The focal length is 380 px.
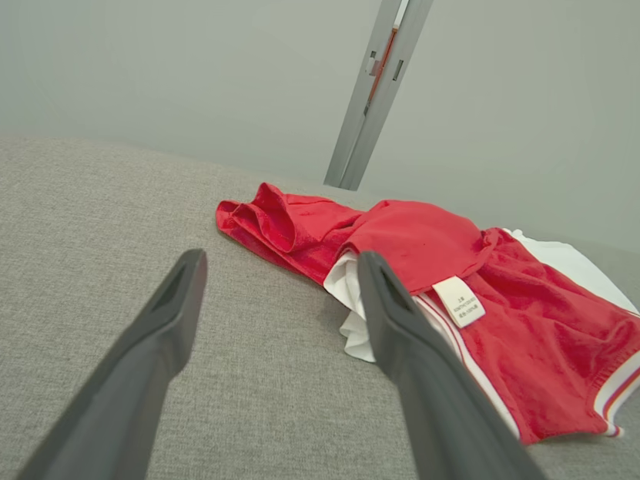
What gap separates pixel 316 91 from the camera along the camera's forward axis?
685mm

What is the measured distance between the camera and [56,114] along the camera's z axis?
63.9 cm

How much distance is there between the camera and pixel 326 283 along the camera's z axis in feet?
0.791

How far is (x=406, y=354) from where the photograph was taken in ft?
0.252

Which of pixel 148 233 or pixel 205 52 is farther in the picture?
pixel 205 52

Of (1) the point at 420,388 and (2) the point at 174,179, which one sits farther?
(2) the point at 174,179

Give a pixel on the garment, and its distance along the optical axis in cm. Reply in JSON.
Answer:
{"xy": [508, 323], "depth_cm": 28.7}

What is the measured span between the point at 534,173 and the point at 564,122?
0.359ft

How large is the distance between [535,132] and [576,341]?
617mm

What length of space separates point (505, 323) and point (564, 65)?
0.648m

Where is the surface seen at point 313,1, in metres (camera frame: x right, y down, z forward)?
(-0.010, -0.387, 0.607)

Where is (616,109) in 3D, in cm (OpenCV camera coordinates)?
(56.7, -25.0, 77.7)

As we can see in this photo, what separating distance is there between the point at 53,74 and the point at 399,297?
0.775 meters

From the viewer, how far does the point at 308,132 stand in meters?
0.724

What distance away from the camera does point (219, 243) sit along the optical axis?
29.0 cm

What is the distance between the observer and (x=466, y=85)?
715mm

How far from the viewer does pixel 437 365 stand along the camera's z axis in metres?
0.072

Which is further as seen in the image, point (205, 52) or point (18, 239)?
point (205, 52)
